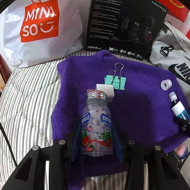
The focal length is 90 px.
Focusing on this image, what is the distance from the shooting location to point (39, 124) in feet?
0.43

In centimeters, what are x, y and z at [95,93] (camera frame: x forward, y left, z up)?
(11.6, -0.1, 0.2)

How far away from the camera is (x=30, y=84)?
172 mm

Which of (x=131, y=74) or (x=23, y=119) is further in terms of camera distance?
(x=131, y=74)

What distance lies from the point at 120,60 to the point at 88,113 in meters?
0.16

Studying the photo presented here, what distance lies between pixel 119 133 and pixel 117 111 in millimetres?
73

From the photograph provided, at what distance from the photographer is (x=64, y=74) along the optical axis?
0.15 meters

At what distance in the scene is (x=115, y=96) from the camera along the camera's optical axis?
0.575ft

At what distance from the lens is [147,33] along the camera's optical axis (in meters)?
0.19

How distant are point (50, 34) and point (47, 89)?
11.5 centimetres

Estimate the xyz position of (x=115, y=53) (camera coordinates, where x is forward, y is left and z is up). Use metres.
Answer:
(0.267, -0.064, 0.137)

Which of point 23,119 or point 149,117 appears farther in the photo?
point 149,117

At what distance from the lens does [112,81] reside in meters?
0.18

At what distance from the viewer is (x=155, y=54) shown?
253mm

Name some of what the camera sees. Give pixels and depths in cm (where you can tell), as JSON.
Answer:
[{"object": "purple towel", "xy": [142, 110], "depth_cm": 16.7}, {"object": "black headset box", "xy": [124, 25], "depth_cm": 18.4}, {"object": "white Miniso bag", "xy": [38, 29]}, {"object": "striped bed sheet", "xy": [28, 102], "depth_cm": 14.9}, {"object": "mint binder clip", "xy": [116, 81], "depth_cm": 17.7}, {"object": "clear candy bottle", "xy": [96, 125]}]

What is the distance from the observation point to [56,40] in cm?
15.9

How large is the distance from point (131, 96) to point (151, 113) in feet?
0.20

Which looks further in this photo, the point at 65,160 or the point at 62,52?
the point at 62,52
